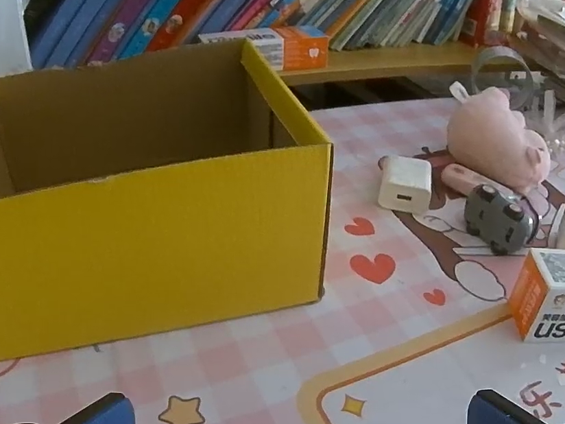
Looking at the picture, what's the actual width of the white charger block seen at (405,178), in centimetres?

4.2 centimetres

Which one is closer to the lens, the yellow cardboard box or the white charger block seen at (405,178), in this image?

the yellow cardboard box

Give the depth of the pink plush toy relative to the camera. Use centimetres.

45.0 centimetres

